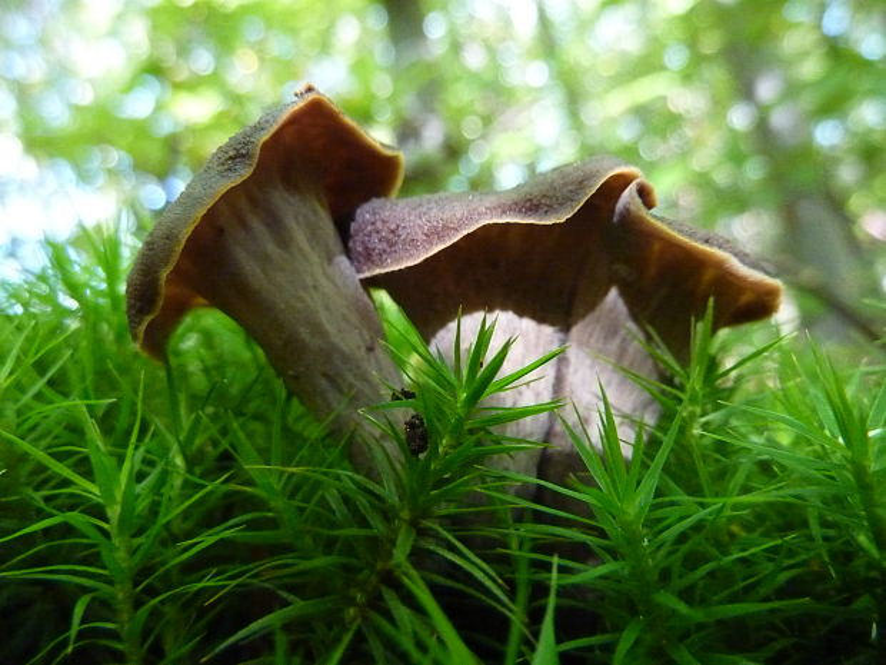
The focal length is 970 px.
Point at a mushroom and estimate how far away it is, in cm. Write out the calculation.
Location: (559, 282)
Edge pixels: (349, 243), (765, 316)
Size in pixels = sqrt((765 - 349)^2 + (316 - 243)^2) = 422 px
Physical size: about 6.0 cm
Distance from the camera = focal length * physical size / size in pixels = 970 * 6.0 / 422 = 13.8 cm
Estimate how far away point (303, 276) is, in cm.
13.6
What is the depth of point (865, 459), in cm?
10.8
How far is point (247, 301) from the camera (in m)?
0.135
